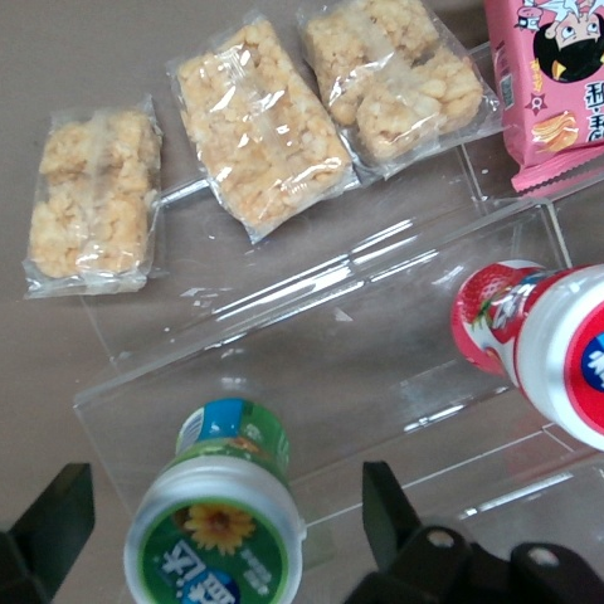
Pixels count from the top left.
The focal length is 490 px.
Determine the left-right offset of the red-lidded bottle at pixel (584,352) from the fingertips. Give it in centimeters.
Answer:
10.1cm right
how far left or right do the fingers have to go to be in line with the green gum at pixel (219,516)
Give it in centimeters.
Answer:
0.3cm left
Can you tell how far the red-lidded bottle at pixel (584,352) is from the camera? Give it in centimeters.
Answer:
13.6cm
